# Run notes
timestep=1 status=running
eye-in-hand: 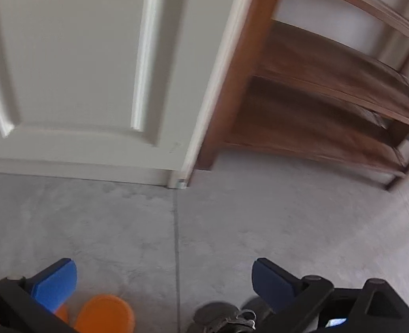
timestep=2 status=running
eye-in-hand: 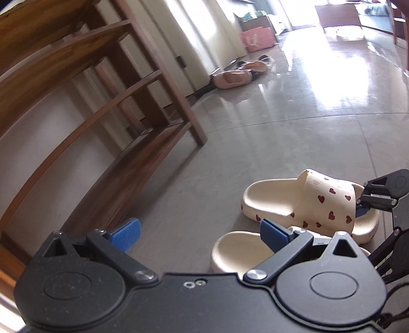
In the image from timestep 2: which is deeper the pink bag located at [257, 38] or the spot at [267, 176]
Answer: The pink bag located at [257, 38]
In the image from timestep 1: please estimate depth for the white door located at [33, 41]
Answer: 27.3 cm
